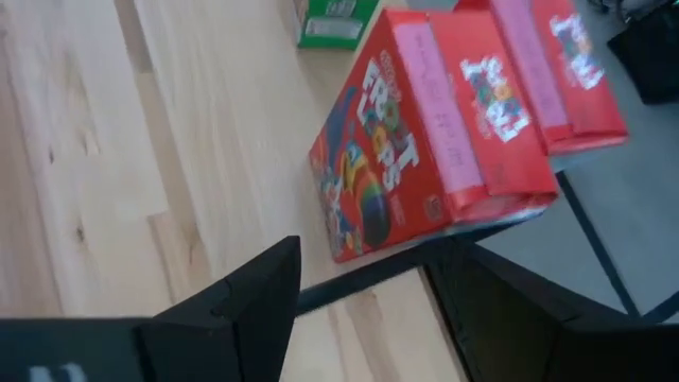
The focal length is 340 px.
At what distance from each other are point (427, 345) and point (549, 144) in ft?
0.887

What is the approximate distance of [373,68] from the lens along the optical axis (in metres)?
0.123

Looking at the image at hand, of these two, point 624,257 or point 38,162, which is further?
point 624,257

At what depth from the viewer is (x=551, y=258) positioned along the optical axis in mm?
1410

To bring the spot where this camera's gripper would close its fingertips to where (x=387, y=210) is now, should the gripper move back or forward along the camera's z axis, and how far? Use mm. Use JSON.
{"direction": "forward", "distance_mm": 21}

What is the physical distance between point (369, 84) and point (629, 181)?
6.925 feet

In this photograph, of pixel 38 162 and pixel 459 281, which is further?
pixel 38 162

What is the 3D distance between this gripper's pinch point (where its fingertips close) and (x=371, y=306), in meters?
0.220

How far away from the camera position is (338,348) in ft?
0.934

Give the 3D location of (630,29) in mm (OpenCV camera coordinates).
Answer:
(1687, -965, 1985)

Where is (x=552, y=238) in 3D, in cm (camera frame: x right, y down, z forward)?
(89.0, 18.8, 144.4)

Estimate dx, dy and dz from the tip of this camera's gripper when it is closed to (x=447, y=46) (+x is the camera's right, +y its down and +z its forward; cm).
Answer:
(2.4, -6.7, 0.2)

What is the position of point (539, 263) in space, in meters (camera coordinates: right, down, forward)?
(0.801, 0.284, 1.384)

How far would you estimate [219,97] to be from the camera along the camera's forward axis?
20.9 centimetres

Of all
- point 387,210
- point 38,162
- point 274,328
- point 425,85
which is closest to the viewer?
point 274,328

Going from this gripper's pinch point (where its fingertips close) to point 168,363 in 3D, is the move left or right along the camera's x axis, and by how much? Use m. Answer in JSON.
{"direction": "left", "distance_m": 0.031}

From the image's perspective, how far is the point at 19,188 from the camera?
28.0 centimetres

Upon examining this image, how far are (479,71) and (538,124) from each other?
26 millimetres

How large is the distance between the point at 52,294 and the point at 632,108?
2486 mm

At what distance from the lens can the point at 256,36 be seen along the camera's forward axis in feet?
0.750

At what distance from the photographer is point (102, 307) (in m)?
0.264

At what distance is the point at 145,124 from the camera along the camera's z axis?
32.8 centimetres

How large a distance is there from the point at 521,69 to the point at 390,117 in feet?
0.153

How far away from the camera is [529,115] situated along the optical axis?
11.2 centimetres

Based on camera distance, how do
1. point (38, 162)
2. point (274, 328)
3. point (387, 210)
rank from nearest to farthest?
point (274, 328) → point (387, 210) → point (38, 162)

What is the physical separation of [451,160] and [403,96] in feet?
0.086

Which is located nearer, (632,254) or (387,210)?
(387,210)
